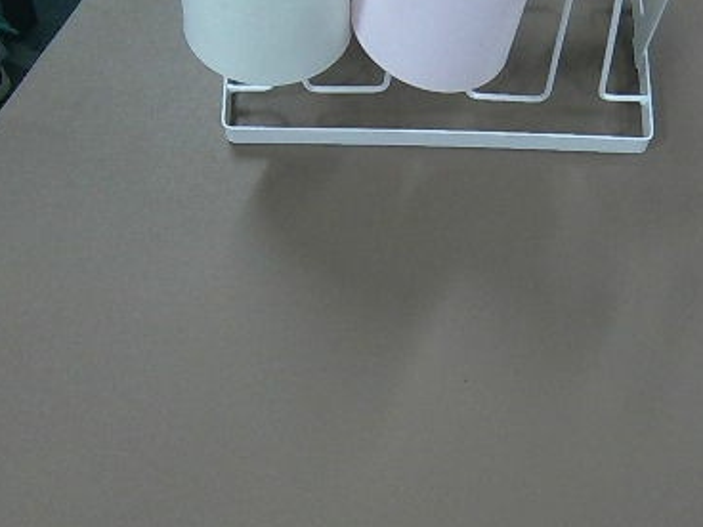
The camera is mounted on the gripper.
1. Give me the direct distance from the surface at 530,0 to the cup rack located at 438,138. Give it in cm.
10.8 centimeters
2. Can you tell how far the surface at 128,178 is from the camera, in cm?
47.7 centimeters
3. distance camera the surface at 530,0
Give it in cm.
51.4 centimeters
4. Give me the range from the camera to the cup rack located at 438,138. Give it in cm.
47.6 centimeters
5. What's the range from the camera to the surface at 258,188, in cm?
47.3 centimeters
